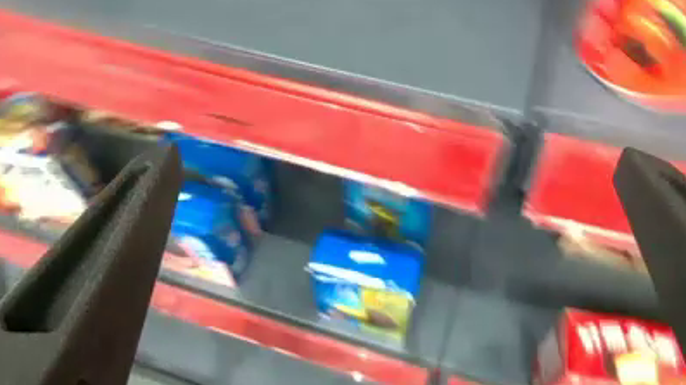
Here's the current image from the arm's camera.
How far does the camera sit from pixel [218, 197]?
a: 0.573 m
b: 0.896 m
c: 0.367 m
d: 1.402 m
a
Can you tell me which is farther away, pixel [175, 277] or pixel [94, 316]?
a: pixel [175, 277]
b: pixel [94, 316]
a
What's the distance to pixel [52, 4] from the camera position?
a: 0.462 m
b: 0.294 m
b
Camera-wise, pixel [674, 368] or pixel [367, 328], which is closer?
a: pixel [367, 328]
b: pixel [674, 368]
b
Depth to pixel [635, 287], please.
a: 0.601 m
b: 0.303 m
a
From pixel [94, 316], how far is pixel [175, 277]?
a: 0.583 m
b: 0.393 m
a
